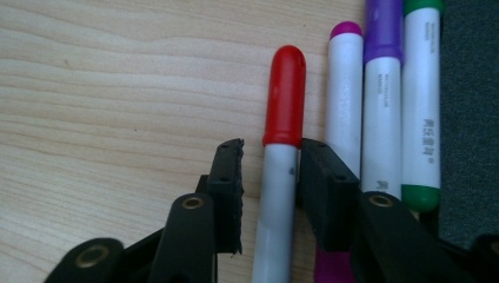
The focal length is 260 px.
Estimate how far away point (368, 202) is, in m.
0.066
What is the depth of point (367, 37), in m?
0.118
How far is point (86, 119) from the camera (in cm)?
12.6
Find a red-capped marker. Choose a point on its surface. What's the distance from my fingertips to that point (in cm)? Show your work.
Where the fingertips would meet: pixel (269, 156), depth ≈ 11.2 cm
Red-capped marker: pixel (281, 146), depth ≈ 8.9 cm
Forward = object depth - fingertip depth = 8.9 - 11.2 = -2.3 cm
Right of the fingertips ≈ 0.3 cm
Down from the fingertips ≈ -0.5 cm
Total distance = sqrt(forward^2 + right^2 + down^2) = sqrt((-2.3)^2 + 0.3^2 + (-0.5)^2) = 2.4 cm
